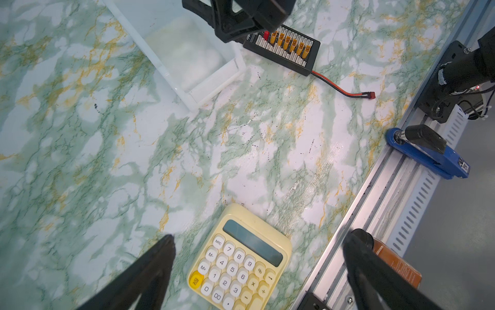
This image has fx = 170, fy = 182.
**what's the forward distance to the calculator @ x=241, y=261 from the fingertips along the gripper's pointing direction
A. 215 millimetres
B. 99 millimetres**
B. 99 millimetres

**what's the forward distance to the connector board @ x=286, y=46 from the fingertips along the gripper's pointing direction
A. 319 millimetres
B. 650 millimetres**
A. 319 millimetres

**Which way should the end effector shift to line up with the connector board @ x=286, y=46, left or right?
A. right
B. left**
A. right

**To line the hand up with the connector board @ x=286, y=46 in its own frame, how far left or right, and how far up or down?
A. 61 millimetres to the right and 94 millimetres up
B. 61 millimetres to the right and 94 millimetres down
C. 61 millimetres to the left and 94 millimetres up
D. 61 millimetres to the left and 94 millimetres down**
A. 61 millimetres to the right and 94 millimetres up

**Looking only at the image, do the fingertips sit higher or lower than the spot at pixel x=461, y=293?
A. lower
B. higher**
B. higher

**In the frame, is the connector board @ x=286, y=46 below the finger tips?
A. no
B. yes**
A. no

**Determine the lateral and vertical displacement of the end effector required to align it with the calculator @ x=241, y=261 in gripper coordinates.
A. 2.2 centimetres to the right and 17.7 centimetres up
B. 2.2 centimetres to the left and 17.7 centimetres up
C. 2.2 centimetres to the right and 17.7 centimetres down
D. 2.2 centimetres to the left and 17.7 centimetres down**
D. 2.2 centimetres to the left and 17.7 centimetres down

